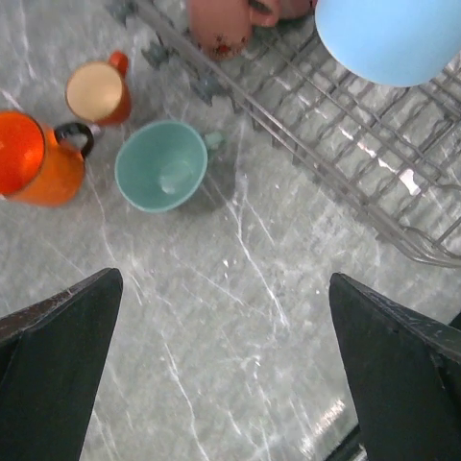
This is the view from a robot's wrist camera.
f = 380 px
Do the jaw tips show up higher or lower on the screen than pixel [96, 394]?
Higher.

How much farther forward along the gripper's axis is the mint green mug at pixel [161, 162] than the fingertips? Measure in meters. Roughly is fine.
0.25 m.

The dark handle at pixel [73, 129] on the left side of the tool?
Yep.

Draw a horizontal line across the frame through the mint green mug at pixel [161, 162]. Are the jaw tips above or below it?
Below.

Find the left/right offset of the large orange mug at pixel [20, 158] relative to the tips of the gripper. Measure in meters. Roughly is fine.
Left 0.24 m.

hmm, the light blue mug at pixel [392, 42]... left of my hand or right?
Right.

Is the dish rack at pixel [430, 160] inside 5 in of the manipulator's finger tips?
Nope.

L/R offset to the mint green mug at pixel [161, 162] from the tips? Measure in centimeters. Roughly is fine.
Left 8 cm.

